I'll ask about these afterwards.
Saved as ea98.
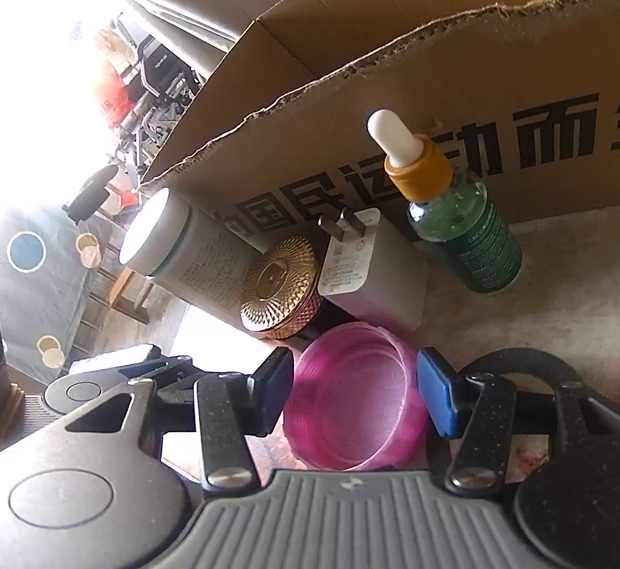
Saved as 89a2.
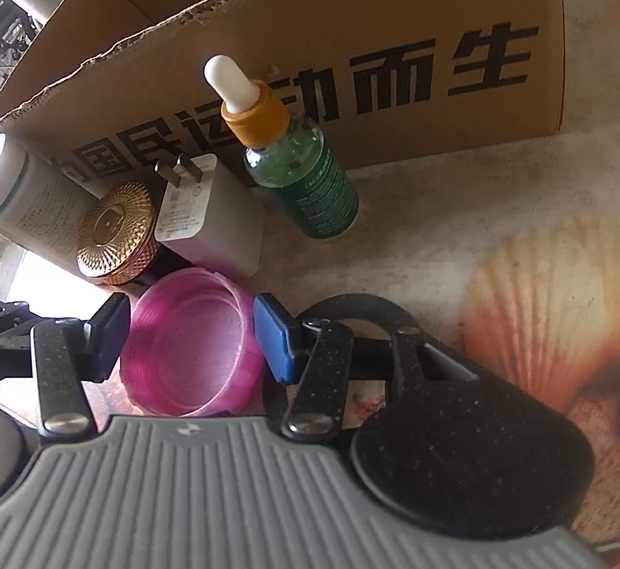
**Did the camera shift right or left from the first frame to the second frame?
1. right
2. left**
1

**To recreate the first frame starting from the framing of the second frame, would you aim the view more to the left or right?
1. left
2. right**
1

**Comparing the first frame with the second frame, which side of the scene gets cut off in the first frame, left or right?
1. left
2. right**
2

